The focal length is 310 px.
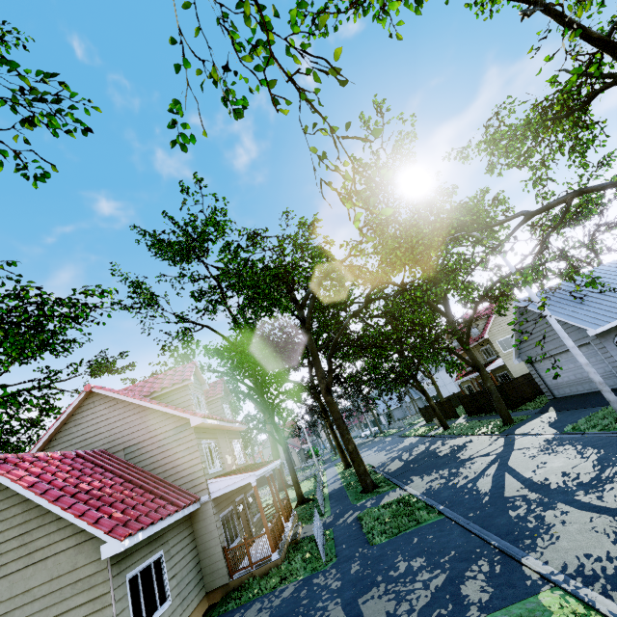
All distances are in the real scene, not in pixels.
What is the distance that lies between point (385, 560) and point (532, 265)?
30.0 feet

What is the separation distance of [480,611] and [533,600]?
0.94 metres

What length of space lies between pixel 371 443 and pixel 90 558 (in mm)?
47826

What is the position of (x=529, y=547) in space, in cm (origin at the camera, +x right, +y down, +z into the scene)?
(505, 545, 705)

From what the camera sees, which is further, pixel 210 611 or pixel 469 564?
pixel 210 611

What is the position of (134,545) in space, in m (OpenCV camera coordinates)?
(-4.87, 6.62, 8.62)

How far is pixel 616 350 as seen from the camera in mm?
15148

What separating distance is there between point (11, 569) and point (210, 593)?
6.56 m

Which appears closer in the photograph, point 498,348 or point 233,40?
point 233,40

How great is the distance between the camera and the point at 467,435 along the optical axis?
23.0 meters

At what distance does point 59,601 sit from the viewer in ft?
24.1

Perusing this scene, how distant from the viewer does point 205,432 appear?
1466 centimetres

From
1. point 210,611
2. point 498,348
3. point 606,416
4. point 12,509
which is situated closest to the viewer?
point 12,509

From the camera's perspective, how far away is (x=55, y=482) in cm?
873

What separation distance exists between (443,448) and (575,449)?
11.3m

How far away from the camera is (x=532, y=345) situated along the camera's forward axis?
19703mm

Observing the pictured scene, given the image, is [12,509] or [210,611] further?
[210,611]

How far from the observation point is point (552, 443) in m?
13.1

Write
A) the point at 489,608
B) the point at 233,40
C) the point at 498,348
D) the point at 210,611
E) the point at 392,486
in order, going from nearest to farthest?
the point at 233,40 → the point at 489,608 → the point at 210,611 → the point at 392,486 → the point at 498,348

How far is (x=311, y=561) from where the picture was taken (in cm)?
1105

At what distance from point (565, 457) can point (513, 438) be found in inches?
244

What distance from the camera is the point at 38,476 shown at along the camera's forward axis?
8.75 metres

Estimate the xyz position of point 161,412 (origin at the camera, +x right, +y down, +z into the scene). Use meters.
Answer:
(-6.56, 4.62, 13.76)
